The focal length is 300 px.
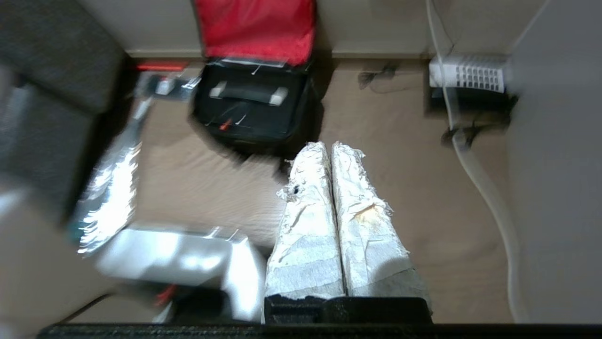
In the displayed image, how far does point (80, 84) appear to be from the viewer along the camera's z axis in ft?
2.70

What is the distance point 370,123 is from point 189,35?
23.96 inches

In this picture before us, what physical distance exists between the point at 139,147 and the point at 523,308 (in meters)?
1.16

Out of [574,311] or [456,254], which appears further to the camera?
[456,254]

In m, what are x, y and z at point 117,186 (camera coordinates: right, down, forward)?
(-0.569, 0.046, 0.933)

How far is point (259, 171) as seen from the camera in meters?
0.90

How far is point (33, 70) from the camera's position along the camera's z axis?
2.310 feet

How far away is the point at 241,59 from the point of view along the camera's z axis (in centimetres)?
84.2

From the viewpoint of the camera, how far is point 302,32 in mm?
773

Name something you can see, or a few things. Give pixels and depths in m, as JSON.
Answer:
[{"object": "camouflage bag", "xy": [256, 126], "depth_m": 0.771}]

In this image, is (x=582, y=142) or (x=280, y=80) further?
(x=280, y=80)

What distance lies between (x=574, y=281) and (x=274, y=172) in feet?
2.31

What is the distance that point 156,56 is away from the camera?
3.351 ft

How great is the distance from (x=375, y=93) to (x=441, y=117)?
206mm

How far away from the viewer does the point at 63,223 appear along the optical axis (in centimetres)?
88.0

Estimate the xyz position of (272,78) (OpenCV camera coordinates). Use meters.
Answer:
(-0.078, -0.249, 0.812)

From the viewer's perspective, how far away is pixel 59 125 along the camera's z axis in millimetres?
804
